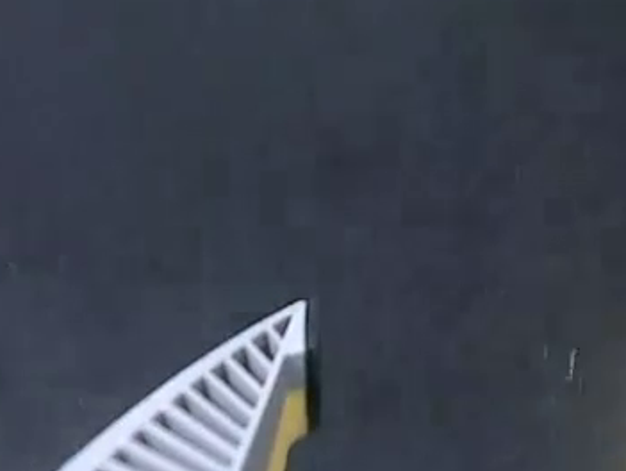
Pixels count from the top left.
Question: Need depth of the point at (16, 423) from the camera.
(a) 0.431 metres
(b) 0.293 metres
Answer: b

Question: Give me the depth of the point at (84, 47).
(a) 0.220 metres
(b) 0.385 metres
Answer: b

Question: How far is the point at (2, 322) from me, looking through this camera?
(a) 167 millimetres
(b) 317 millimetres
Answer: b

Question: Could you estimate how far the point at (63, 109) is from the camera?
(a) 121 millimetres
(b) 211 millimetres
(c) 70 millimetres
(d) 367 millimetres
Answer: d

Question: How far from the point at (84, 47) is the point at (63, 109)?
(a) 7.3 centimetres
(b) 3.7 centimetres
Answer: b

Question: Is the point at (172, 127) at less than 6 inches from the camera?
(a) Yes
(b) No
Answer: b

